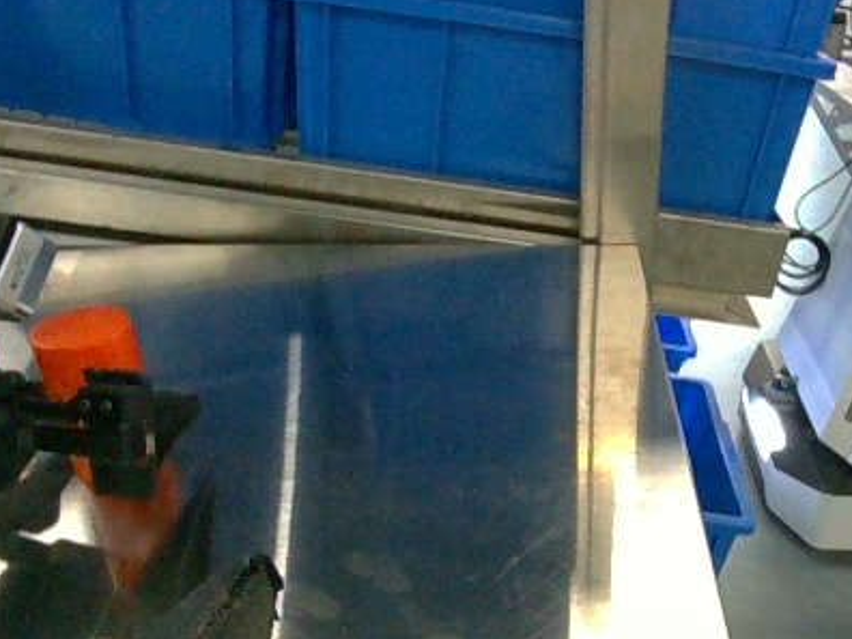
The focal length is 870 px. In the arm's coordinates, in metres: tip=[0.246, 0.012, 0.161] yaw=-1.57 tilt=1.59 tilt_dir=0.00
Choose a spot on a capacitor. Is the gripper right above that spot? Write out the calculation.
Capacitor: pixel (93, 356)
Spot straight below the gripper: below the image
Gap right in the image ≈ -0.230 m
Gap up in the image ≈ 0.295 m
Image right, in the arm's axes = (cos(yaw), sin(yaw)) = (cos(-1.57), sin(-1.57)) = (0.001, -1.000)
Image up, in the arm's axes = (-sin(yaw), cos(yaw)) = (1.000, 0.001)
Move = gap right × image right + gap up × image up = -0.230 × (0.001, -1.000) + 0.295 × (1.000, 0.001) = (0.295, 0.230) m
New position = tip + move = (0.246, 0.012) + (0.295, 0.230) = (0.541, 0.242) m
Distance to move = √(0.295² + 0.230²) = 0.374 m
Lined up (within 0.02 m)? 0.374 ≥ 0.02, so no
